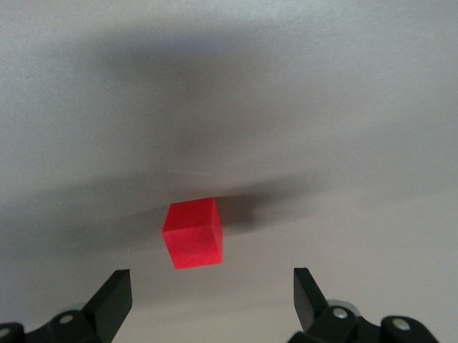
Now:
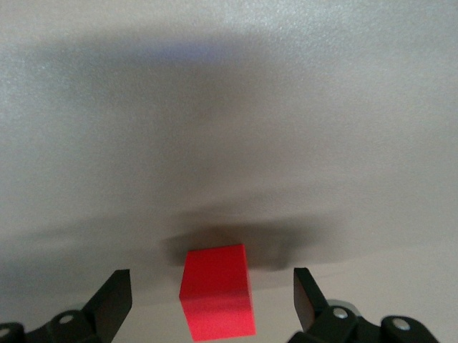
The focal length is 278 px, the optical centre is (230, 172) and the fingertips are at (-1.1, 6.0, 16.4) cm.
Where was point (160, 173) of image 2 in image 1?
[151, 140]
